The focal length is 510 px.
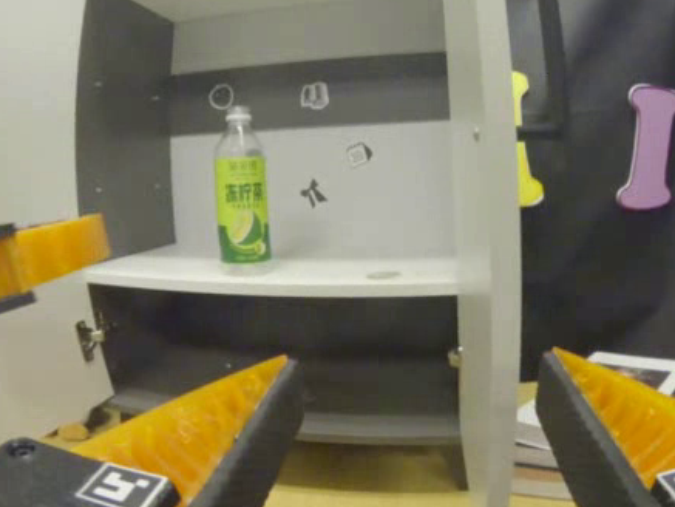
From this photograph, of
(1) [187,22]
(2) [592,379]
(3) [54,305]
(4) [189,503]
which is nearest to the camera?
(4) [189,503]

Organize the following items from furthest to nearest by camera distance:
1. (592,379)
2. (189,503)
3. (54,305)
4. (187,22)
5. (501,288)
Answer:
(187,22) → (54,305) → (501,288) → (592,379) → (189,503)

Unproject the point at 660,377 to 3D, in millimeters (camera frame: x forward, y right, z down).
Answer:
(578, 442, 224)

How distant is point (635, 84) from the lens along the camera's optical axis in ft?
2.622

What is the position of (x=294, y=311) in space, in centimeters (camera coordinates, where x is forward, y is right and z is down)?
(87.0, -7.7, 11.7)

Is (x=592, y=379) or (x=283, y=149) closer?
(x=592, y=379)

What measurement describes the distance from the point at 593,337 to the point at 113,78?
1.051 m

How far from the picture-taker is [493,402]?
0.258 meters

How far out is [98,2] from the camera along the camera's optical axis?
0.530m

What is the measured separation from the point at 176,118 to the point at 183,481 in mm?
775

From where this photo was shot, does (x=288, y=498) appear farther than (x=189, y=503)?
Yes

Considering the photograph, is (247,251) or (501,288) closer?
(501,288)

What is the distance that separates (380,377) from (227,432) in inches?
27.71

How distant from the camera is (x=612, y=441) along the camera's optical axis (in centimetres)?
9.2

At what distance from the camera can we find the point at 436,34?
0.650m

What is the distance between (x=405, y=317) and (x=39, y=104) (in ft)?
2.202

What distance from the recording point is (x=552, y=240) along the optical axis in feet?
2.990

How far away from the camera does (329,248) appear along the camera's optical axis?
2.486ft

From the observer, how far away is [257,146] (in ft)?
1.889

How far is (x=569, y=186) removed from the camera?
0.877 m

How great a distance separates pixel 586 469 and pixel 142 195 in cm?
73.4

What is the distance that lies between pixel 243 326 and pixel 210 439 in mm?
780

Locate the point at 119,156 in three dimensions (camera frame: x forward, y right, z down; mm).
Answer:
(651, -316, -142)
